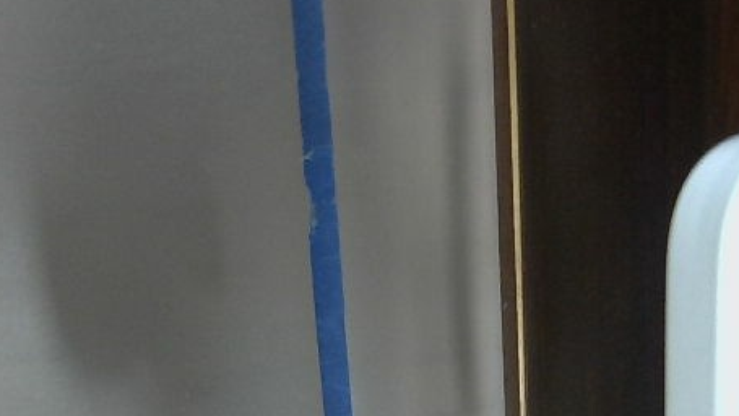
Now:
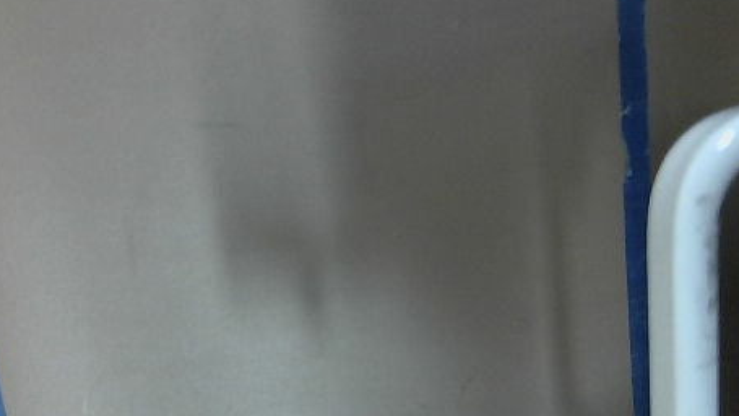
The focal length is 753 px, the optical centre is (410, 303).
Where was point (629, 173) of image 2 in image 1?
[314, 222]
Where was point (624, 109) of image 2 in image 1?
[306, 153]
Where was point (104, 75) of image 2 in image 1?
out of view
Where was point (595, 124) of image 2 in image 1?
[274, 168]
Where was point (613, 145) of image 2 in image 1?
[295, 192]
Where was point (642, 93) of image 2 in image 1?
[325, 137]
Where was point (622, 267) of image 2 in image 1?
[311, 327]
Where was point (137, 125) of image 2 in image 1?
out of view
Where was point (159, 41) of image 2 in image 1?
out of view
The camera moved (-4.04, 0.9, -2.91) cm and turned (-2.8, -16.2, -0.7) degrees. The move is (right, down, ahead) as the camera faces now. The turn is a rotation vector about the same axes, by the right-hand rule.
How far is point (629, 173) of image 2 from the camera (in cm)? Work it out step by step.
In image 1: (314, 222)
Lens distortion: small
Without the rotation = (314, 222) rotated by (2.8, 16.2, 0.7) degrees = (530, 184)
Shift in x = 530 - 629 = -99 px
Pixels from centre = 530 - 410 = 120 px
Depth = (focal length * move right - pixels from centre * move ahead) / shift = (753 * (-4.04) - 120 * (-2.91)) / (-99) = (-3042.12 - (-349.2)) / (-99) = -2692.92 / (-99) = 27.2 cm
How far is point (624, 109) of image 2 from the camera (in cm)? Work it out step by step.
In image 1: (306, 153)
Lens distortion: small
Without the rotation = (306, 153) rotated by (2.8, 16.2, 0.7) degrees = (523, 114)
Shift in x = 523 - 624 = -101 px
Pixels from centre = 523 - 410 = 113 px
Depth = (focal length * move right - pixels from centre * move ahead) / shift = (753 * (-4.04) - 113 * (-2.91)) / (-101) = (-3042.12 - (-328.83)) / (-101) = -2713.29 / (-101) = 26.9 cm
